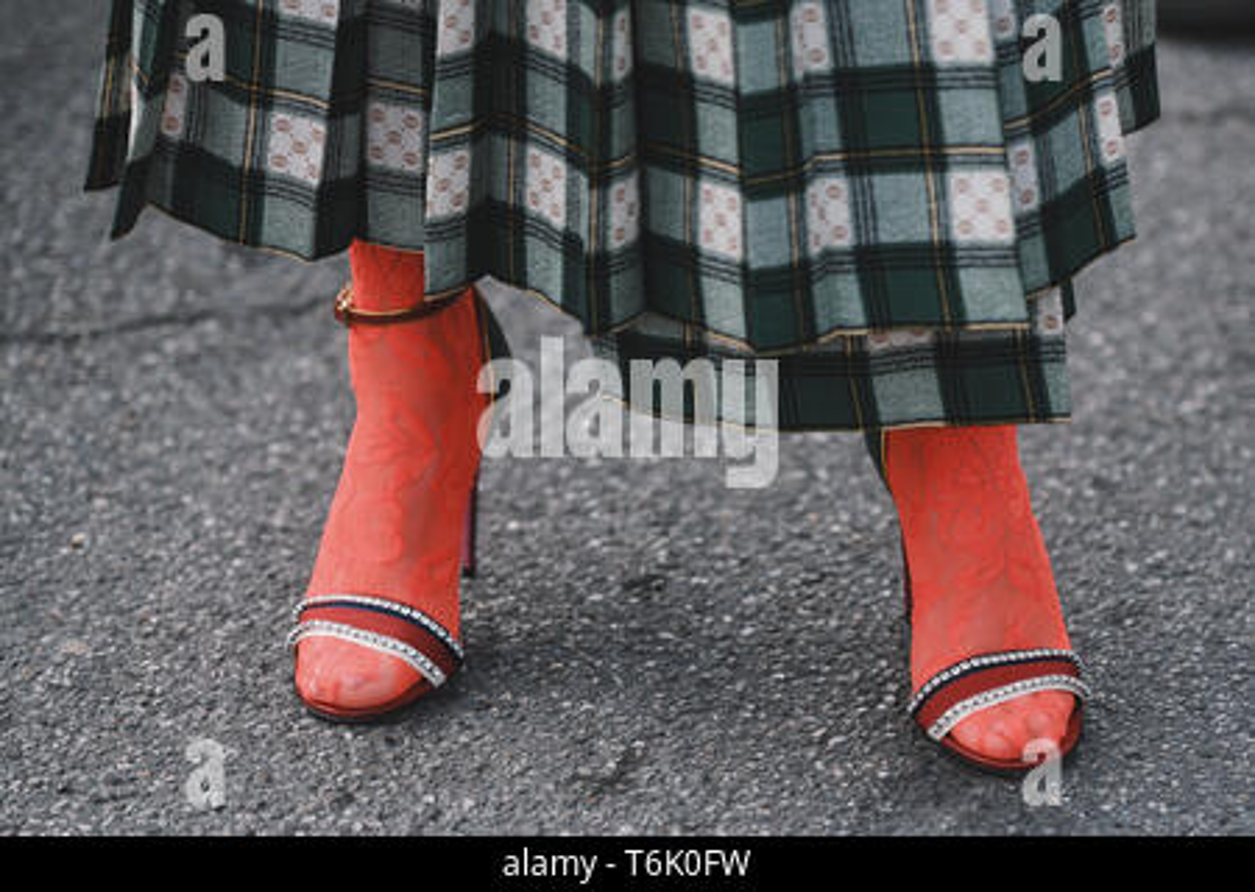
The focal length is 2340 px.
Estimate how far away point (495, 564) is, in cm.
135.3
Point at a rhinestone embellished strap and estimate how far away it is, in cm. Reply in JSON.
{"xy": [994, 684], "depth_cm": 114.2}
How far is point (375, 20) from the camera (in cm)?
108.8
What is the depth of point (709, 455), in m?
1.493
